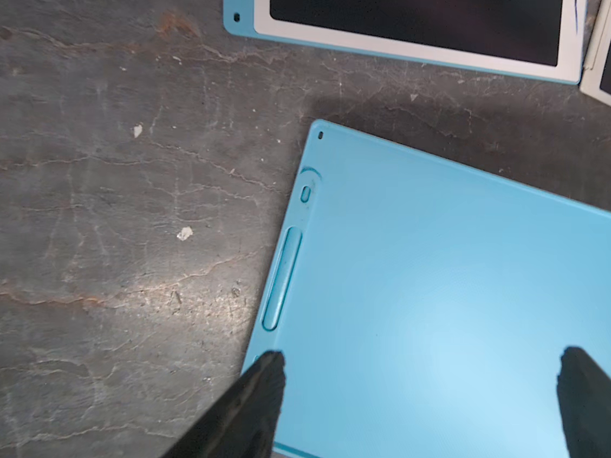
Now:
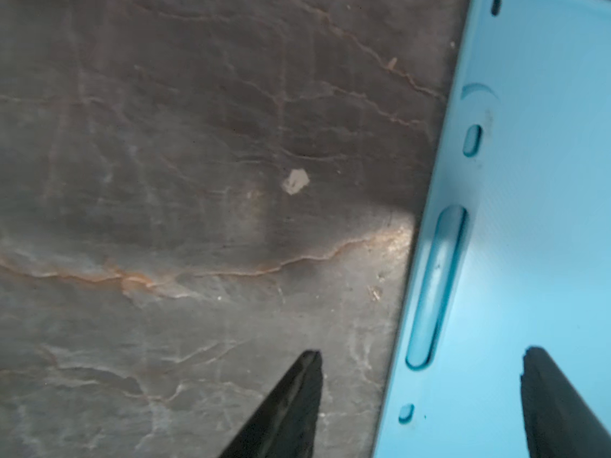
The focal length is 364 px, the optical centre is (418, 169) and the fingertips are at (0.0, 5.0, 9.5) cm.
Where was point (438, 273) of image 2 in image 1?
[284, 267]
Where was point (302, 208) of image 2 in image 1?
[189, 247]
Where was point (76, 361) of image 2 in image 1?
[48, 357]
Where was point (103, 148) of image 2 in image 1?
[80, 228]
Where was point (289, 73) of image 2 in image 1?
[179, 182]
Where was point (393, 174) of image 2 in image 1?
[239, 224]
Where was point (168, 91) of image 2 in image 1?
[117, 197]
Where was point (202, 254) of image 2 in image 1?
[132, 280]
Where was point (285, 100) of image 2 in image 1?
[178, 194]
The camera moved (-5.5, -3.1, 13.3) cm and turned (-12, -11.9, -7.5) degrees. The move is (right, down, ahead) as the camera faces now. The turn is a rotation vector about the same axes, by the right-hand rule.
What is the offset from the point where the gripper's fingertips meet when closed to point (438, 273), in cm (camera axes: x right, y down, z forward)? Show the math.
Match in image 1: (284, 267)
Lens distortion: small, but non-square pixels can throw off triangulation
Depth ≈ 12.7 cm
Right of the camera ≈ 0.7 cm
Down from the camera ≈ 3.4 cm
Offset = (right, down, depth) − fingertips = (0.7, 3.4, 12.7) − (0.0, 5.0, 9.5) = (0.7, -1.6, 3.2) cm
Between the fingers? no
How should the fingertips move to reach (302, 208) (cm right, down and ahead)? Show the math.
Match in image 1: (189, 247)
Lens distortion: small, but non-square pixels can throw off triangulation
Depth ≈ 11.0 cm
Right of the camera = (x − centre x) × depth ÷ focal length = (302 − 418) × 11.0 ÷ 364 = -3.5 cm
Down from the camera = (y − centre y) × depth ÷ focal length = (208 − 169) × 11.0 ÷ 364 = 1.2 cm
Offset = (right, down, depth) − fingertips = (-3.5, 1.2, 11.0) − (0.0, 5.0, 9.5) = (-3.5, -3.8, 1.5) cm
Between the fingers? no
